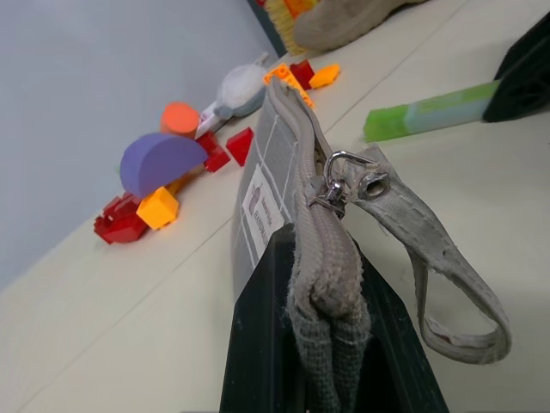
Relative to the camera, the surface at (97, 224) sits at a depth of 0.432 m.
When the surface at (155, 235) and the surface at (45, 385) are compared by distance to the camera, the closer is the surface at (45, 385).
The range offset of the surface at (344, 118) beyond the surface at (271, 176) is 0.189 m.
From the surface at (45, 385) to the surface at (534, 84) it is 0.398 m.
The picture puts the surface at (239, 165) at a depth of 0.394 m.
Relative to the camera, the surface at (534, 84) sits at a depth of 0.186 m.
